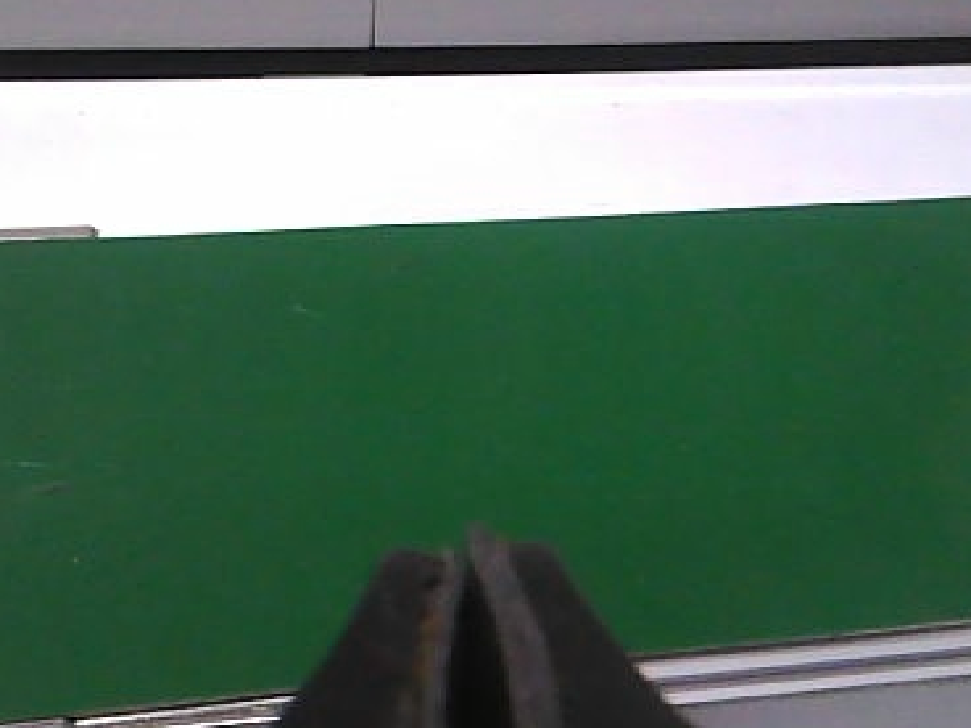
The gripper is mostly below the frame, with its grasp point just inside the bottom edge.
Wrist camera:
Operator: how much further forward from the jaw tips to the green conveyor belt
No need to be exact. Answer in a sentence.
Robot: The remaining forward travel before the fingers are even with the green conveyor belt is 19 cm.
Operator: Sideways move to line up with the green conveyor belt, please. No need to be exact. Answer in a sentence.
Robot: The TCP must translate sideways to align with the green conveyor belt, by 9 cm left.
